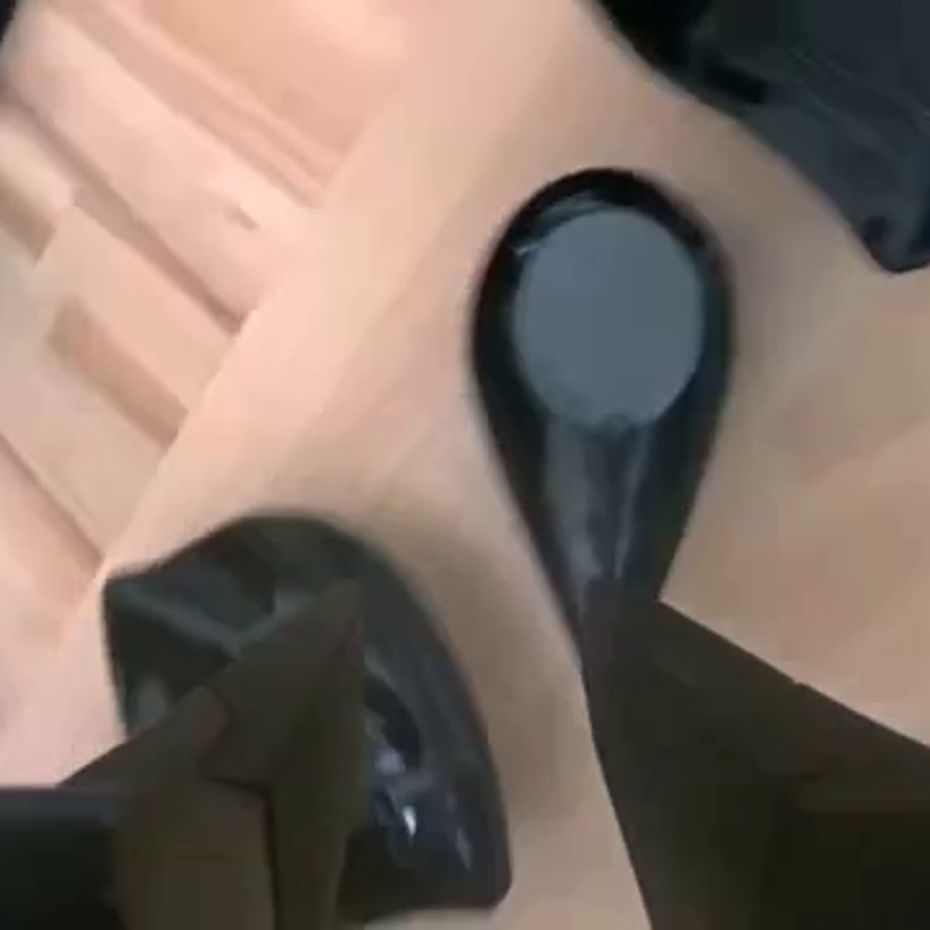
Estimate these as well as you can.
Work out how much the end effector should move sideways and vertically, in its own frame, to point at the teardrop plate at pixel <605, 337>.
It's 2.9 centimetres right and 2.3 centimetres up in the gripper's frame.
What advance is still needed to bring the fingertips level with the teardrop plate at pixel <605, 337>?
6.2 centimetres or so.
